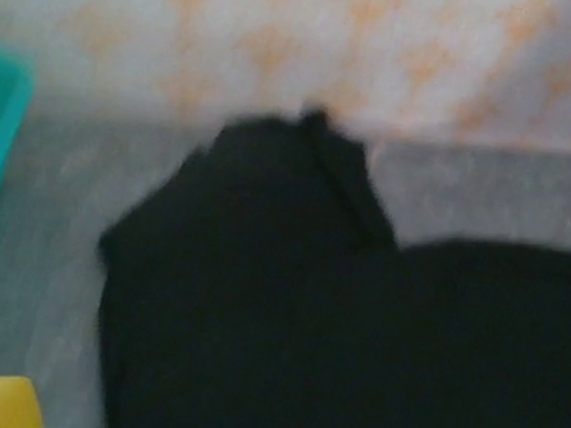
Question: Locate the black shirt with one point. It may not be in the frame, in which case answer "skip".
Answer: 455,382

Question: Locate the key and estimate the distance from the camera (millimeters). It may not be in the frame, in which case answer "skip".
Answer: skip

